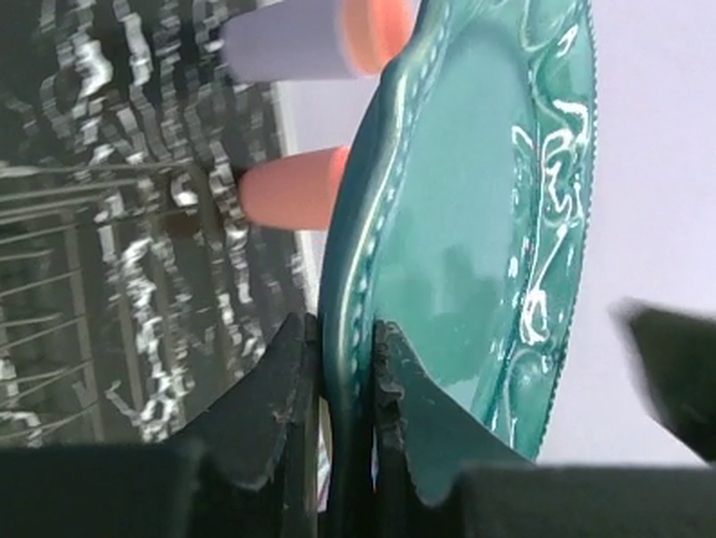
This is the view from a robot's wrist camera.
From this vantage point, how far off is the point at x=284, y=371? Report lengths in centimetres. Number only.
10.5
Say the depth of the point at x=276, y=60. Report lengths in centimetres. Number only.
62.1
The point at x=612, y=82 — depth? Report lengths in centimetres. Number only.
69.2
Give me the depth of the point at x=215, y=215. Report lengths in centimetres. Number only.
63.1
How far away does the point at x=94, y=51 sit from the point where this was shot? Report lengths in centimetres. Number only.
49.5
